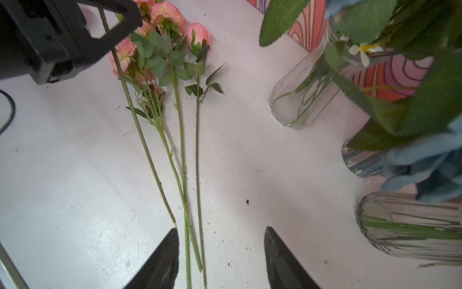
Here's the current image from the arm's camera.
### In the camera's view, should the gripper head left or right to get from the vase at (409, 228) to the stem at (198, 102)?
left

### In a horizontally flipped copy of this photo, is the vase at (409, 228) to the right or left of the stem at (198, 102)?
left

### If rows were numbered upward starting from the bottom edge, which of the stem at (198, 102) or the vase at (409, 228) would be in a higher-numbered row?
the stem

